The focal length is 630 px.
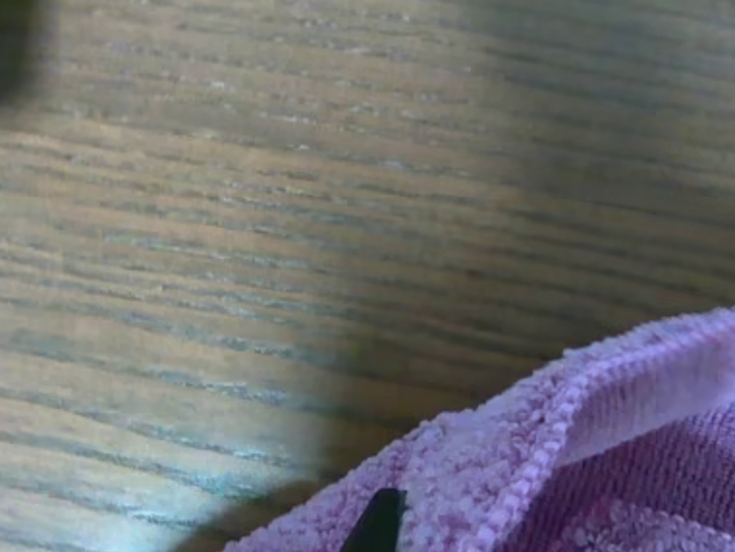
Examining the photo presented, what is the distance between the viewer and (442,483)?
94 mm

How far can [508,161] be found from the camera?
0.472 ft

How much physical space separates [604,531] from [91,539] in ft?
0.357

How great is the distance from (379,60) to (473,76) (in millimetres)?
23

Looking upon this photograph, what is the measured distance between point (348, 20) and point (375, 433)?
96mm

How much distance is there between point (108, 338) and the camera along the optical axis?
0.465 feet

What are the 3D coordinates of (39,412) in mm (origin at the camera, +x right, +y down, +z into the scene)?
(-71, 30, 140)

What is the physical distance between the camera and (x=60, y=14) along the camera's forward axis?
155mm

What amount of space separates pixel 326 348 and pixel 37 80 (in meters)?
0.093

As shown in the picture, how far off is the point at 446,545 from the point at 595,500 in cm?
7.1

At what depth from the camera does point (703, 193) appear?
140 millimetres

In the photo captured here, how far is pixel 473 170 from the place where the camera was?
0.144m

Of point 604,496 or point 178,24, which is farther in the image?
point 178,24

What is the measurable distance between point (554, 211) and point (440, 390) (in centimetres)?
4.8

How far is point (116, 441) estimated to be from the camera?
0.138 metres

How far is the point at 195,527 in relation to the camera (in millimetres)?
134

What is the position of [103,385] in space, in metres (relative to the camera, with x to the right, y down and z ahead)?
(-0.057, 0.024, 0.140)

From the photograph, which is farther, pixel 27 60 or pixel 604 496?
pixel 27 60

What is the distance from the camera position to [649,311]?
5.36 inches

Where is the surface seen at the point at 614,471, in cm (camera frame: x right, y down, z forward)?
(5.3, 4.2, 12.9)
